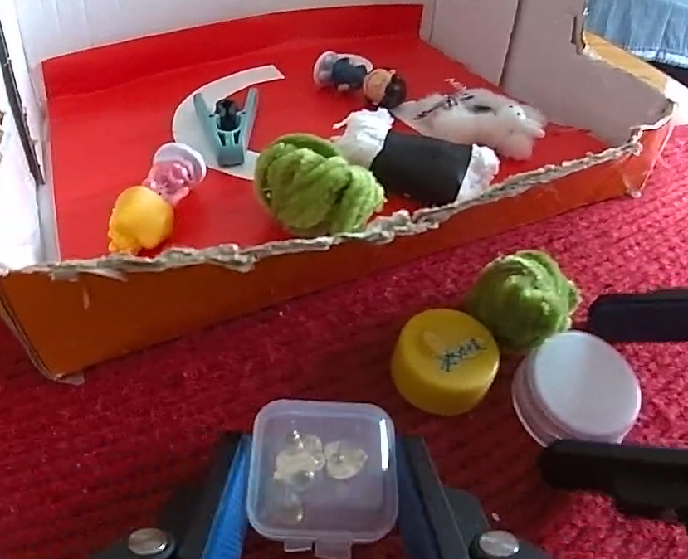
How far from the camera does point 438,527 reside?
0.080 m

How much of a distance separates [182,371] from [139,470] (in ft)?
0.104

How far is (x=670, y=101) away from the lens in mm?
195

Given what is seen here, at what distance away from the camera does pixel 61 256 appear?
0.160 m

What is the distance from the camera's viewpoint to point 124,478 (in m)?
0.112

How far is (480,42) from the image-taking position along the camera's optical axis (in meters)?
0.300

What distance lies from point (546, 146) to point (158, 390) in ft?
0.673

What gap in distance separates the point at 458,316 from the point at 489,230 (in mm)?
52

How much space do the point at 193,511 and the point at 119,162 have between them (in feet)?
0.560

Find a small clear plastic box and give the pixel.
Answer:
[326, 471]

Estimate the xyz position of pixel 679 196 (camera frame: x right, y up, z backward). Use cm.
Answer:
(18.6, 5.0, -23.7)

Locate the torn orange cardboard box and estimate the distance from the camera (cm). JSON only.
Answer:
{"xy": [239, 293], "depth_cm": 13.6}

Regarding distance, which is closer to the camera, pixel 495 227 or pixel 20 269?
pixel 20 269

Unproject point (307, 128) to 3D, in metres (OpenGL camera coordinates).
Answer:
(-0.017, 0.072, -0.235)

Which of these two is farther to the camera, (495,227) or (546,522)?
(495,227)

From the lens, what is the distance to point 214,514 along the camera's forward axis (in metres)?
0.083

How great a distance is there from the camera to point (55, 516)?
0.333 feet

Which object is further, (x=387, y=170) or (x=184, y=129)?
(x=184, y=129)

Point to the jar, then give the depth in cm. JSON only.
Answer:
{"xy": [579, 384], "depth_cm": 13.2}

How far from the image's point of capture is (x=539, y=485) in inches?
4.73
